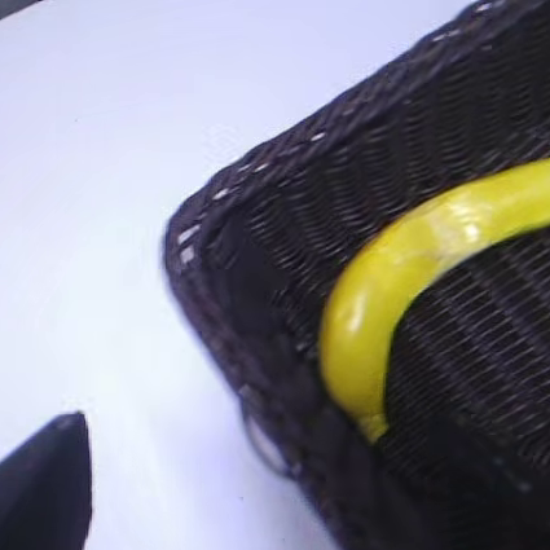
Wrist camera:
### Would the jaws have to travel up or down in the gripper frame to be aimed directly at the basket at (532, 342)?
down

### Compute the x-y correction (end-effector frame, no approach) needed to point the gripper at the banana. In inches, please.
right by 4.7 inches and up by 0.4 inches

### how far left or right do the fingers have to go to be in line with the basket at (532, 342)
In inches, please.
right by 5.3 inches

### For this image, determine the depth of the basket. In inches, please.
12.1 inches

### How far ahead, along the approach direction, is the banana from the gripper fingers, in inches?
7.4 inches

